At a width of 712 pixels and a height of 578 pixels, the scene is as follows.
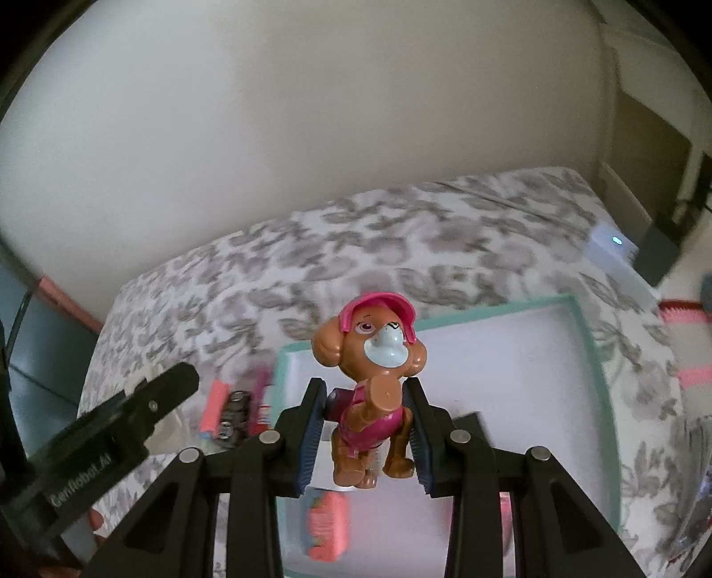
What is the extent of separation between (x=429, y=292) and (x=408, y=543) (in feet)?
0.80

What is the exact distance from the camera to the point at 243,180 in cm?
44.0

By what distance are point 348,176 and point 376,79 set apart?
0.593 ft

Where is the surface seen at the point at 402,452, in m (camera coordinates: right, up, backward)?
(0.016, -0.054, -0.097)

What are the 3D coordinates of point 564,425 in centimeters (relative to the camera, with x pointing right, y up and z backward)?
(17.2, -9.4, -17.0)

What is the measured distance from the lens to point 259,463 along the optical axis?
64mm

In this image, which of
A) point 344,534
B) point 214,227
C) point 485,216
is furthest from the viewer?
point 214,227

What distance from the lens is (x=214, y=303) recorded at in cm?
40.3

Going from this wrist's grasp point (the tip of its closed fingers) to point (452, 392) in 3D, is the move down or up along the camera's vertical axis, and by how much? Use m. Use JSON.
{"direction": "down", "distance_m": 0.032}

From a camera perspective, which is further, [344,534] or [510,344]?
[510,344]

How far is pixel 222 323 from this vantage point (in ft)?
1.19

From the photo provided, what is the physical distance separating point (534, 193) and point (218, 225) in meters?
0.60

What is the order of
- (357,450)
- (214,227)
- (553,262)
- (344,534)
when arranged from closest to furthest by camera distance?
(357,450), (344,534), (553,262), (214,227)

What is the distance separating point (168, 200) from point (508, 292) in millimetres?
668

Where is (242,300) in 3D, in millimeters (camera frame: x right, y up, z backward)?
(-166, 18, -359)

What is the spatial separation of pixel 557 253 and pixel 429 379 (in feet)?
0.69

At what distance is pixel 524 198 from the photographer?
0.31m

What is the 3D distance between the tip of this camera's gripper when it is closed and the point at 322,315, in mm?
194

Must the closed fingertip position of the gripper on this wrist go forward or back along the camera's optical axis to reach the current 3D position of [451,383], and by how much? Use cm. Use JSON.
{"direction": "forward", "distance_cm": 9.8}

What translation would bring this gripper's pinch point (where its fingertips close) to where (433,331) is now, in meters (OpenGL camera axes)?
(0.065, 0.019, -0.117)

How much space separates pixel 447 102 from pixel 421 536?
526mm

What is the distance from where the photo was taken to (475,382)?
0.720 feet

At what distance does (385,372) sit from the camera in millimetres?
101

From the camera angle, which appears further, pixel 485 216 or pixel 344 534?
pixel 485 216

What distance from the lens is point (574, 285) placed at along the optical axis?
0.23 metres

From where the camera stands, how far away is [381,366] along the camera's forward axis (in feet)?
0.33

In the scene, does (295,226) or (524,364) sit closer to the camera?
(524,364)
